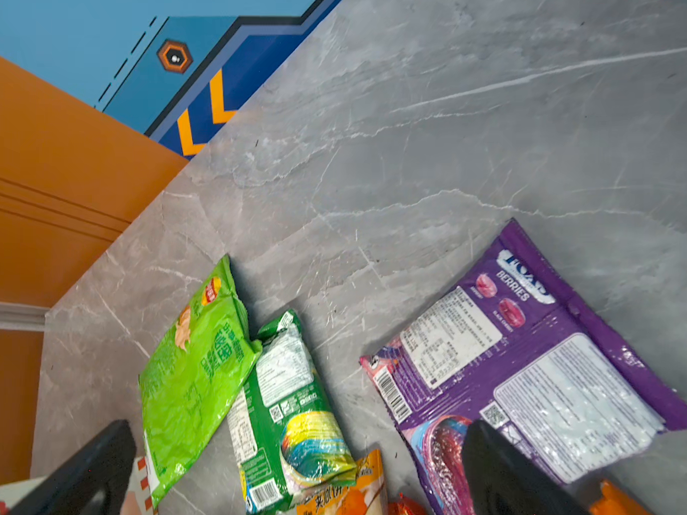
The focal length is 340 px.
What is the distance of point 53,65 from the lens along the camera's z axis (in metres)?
0.379

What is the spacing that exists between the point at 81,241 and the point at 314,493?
0.662 metres

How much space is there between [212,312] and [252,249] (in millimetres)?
90

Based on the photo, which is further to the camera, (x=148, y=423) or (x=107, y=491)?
(x=148, y=423)

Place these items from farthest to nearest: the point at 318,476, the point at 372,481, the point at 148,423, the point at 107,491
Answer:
the point at 148,423 > the point at 318,476 > the point at 372,481 > the point at 107,491

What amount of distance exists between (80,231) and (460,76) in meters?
0.707

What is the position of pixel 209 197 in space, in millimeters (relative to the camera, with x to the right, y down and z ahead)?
(-212, -89, 498)

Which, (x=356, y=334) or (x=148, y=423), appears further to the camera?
(x=148, y=423)

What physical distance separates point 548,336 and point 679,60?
0.195 meters

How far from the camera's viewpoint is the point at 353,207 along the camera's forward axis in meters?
0.359

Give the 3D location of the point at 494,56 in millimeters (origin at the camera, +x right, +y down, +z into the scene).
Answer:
(132, -170, 319)

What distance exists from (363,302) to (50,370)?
2.528 feet

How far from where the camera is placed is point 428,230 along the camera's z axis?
31.4cm

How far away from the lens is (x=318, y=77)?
0.430m

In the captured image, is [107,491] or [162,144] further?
[162,144]

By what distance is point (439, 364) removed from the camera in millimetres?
253

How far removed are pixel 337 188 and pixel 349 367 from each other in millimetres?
178

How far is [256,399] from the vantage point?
329 millimetres

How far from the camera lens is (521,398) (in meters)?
0.228

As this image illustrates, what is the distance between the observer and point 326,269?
1.181 feet

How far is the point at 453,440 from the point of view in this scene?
24.0 centimetres

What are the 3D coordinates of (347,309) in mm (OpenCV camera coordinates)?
(2, 48, 338)

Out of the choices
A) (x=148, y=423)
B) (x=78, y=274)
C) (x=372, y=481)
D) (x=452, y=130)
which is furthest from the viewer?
(x=78, y=274)
